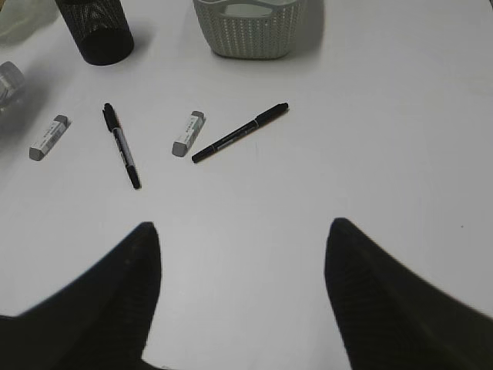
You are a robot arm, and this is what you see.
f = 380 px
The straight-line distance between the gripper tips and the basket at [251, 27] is 40.5 cm.
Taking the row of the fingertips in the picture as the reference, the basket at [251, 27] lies above it.
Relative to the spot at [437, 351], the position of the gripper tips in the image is higher.
